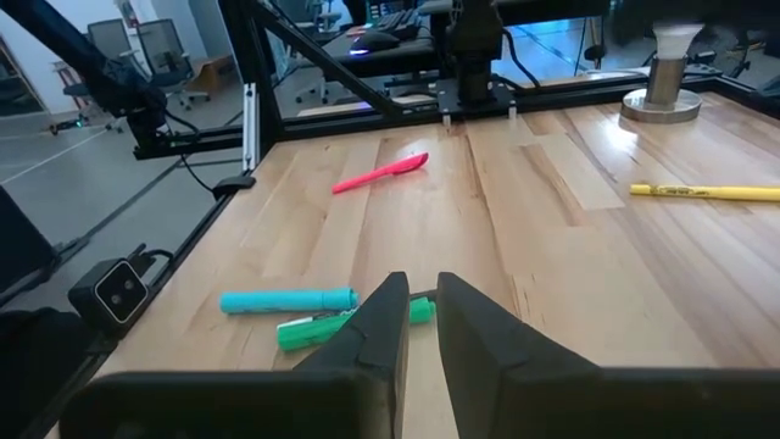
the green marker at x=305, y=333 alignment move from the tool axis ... 7.2 centimetres left, 12.7 centimetres down
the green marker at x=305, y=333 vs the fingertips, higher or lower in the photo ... lower
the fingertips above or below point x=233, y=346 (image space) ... above
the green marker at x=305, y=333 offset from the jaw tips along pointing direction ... 15.3 centimetres
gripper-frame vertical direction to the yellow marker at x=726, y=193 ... down
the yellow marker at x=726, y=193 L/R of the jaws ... right
